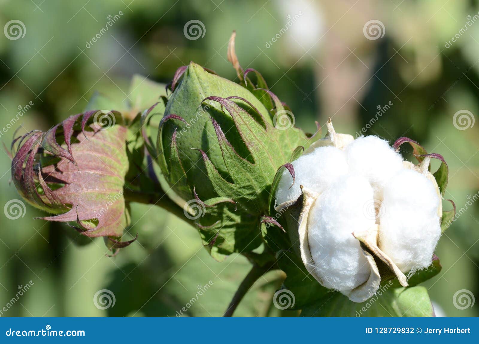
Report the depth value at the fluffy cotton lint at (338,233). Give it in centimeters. 21.8
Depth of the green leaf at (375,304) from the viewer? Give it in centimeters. 25.2
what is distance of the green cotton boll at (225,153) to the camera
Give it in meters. 0.242
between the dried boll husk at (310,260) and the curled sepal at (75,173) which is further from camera curled sepal
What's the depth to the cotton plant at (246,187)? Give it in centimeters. 24.9
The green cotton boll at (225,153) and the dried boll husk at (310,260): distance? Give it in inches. 2.0
